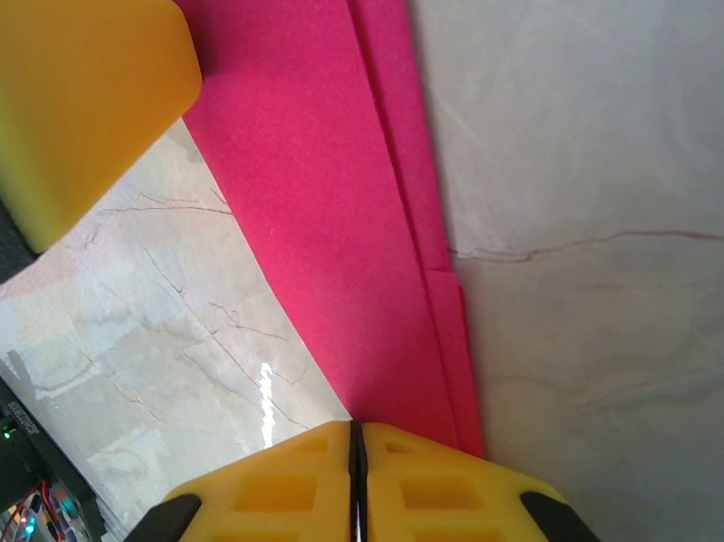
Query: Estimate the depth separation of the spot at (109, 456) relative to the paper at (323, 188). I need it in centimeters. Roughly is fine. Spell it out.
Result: Seventeen centimetres.
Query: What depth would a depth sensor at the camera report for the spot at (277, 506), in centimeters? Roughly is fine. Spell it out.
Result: Seven centimetres.
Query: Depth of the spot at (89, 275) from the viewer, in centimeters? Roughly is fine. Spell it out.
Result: Sixteen centimetres.
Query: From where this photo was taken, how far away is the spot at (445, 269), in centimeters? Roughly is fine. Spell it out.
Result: Seven centimetres.
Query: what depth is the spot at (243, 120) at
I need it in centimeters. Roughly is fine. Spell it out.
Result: Eight centimetres.
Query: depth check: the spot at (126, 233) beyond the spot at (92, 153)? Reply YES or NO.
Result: YES.
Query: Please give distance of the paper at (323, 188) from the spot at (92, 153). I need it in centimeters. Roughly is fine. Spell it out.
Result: Three centimetres.
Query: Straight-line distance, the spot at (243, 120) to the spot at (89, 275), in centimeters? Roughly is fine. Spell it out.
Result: Twelve centimetres.
